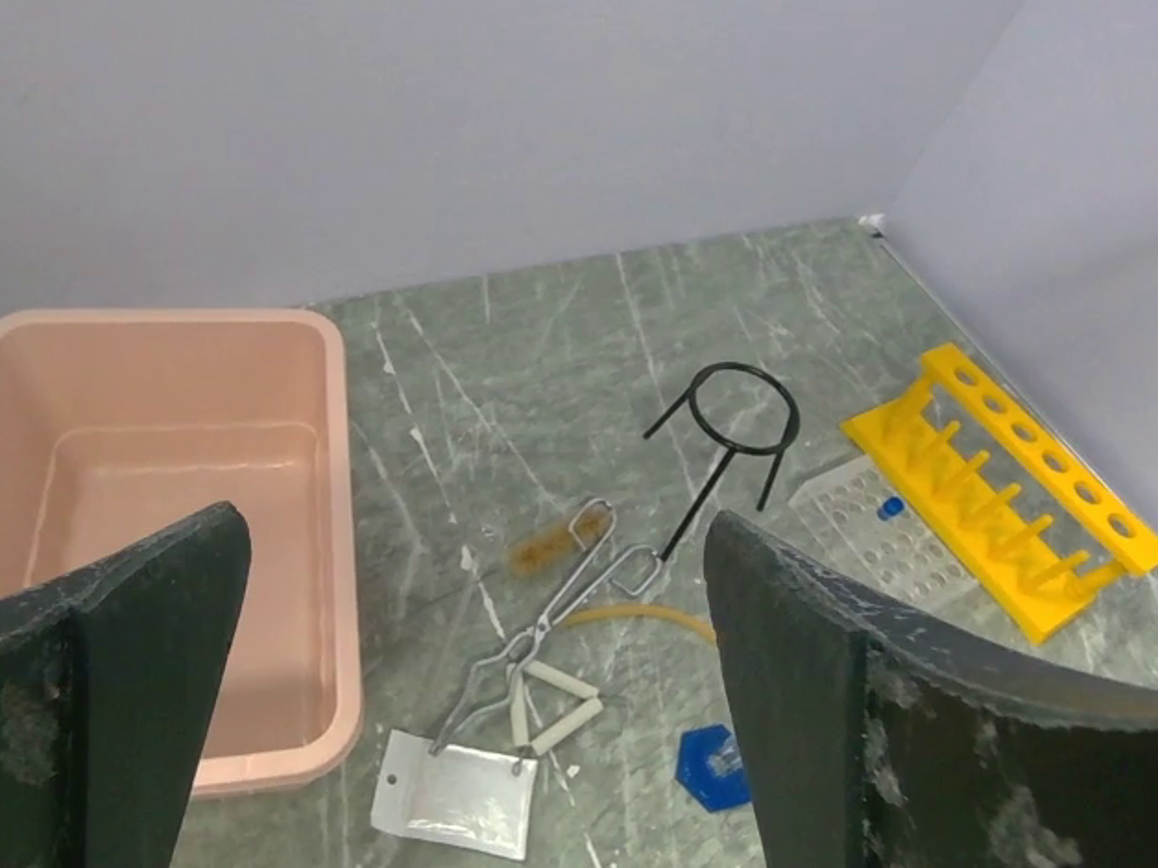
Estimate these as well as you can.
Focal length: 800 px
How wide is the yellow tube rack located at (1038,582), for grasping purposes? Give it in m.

Around 0.119 m across.

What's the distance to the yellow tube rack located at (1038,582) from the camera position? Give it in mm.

About 639 mm from the camera.

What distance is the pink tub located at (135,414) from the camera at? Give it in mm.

About 559 mm.

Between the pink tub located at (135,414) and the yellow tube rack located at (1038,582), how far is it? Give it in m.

roughly 0.709 m

